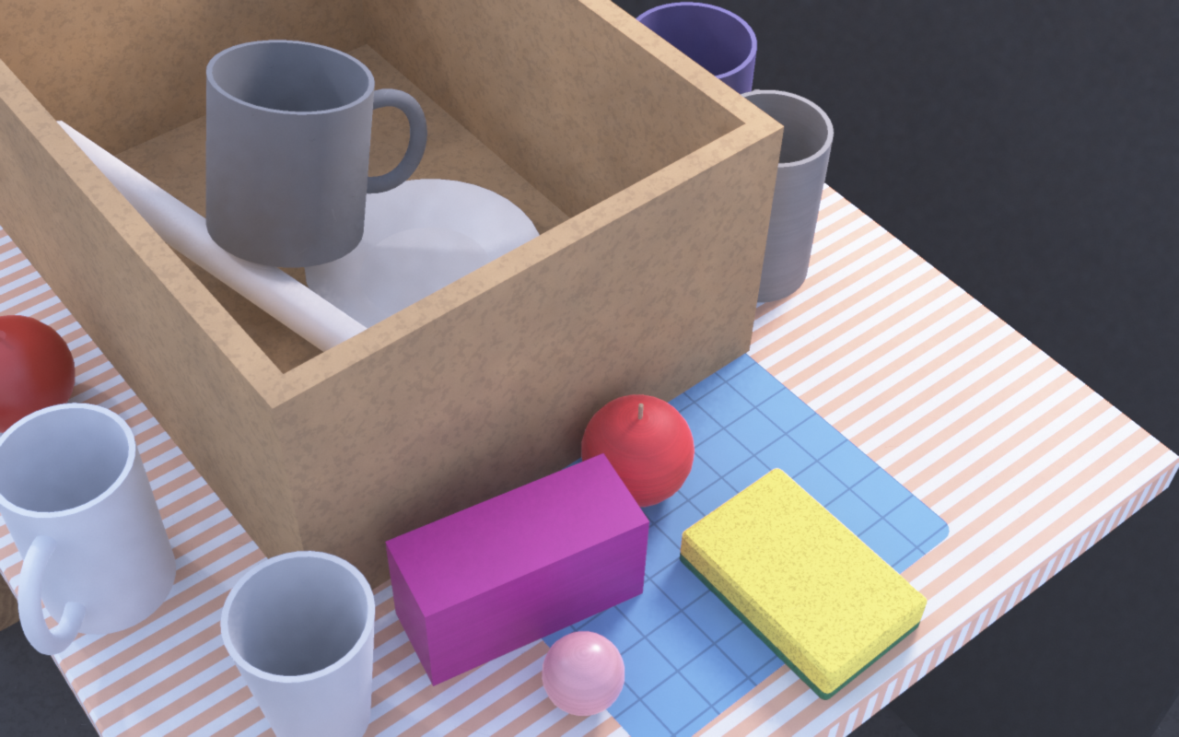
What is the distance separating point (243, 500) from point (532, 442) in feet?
0.496

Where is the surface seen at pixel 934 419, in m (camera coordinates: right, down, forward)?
(0.198, 0.029, 0.841)

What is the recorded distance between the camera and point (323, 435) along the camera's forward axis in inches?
25.63

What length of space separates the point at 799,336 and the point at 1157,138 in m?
0.359

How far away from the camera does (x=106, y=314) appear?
2.621ft

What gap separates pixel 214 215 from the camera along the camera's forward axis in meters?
0.822

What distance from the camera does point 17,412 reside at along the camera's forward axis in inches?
30.97

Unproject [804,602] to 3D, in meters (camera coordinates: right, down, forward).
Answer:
(0.107, 0.116, 0.730)

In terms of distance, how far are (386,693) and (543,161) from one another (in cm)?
36.8

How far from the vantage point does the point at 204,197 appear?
948 millimetres

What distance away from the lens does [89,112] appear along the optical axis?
37.00 inches

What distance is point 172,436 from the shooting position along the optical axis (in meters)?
0.814

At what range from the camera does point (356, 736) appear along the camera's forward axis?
69.6cm

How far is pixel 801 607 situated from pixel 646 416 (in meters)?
0.126

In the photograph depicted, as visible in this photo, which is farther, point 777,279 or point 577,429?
point 777,279

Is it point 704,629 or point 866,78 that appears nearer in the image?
point 704,629

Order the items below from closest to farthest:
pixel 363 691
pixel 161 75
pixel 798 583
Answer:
1. pixel 363 691
2. pixel 798 583
3. pixel 161 75
